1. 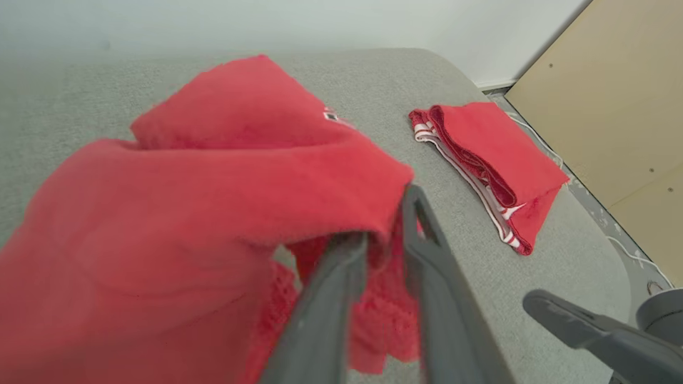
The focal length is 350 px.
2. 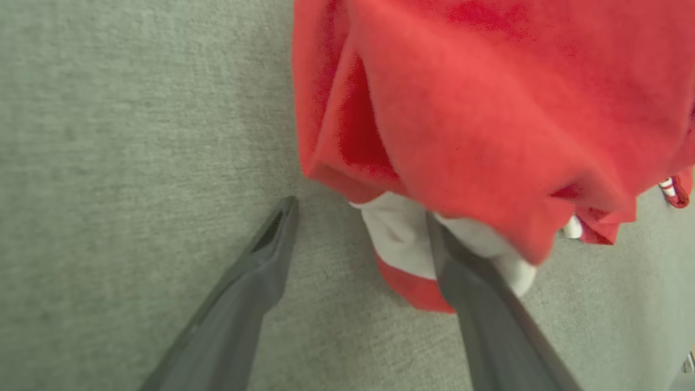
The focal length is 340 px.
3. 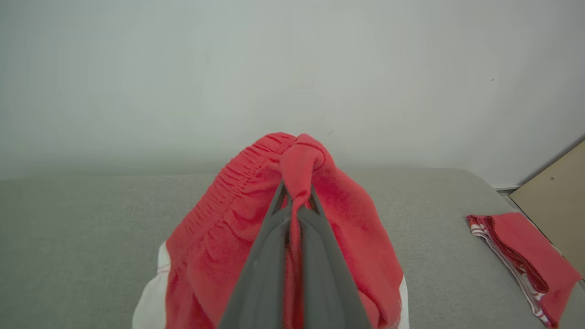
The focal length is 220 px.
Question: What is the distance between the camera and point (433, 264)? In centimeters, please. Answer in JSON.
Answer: {"answer_cm": 32.2}

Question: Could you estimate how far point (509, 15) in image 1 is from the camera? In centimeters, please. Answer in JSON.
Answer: {"answer_cm": 79.6}

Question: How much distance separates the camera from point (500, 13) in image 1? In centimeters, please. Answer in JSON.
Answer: {"answer_cm": 76.9}

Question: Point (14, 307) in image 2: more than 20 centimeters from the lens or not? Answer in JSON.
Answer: {"answer": false}

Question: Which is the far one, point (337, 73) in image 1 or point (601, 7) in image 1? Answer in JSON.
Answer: {"answer": "point (601, 7) in image 1"}

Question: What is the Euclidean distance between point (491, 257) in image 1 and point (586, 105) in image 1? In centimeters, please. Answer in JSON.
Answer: {"answer_cm": 104.0}

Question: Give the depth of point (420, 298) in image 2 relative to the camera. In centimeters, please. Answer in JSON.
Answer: {"answer_cm": 10.1}

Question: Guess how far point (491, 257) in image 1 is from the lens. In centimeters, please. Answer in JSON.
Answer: {"answer_cm": 32.4}

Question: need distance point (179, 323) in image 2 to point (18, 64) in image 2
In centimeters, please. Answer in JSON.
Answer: {"answer_cm": 6.9}

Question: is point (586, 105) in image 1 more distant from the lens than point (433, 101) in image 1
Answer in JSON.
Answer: {"answer": true}

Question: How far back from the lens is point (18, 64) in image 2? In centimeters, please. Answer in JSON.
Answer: {"answer_cm": 7.2}

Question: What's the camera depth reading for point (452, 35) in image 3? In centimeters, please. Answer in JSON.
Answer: {"answer_cm": 40.5}

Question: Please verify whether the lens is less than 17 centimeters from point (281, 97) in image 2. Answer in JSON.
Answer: {"answer": true}

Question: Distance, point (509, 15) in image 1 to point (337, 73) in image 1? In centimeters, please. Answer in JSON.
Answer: {"answer_cm": 65.0}

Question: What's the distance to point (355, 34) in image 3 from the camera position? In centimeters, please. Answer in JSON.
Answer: {"answer_cm": 35.9}

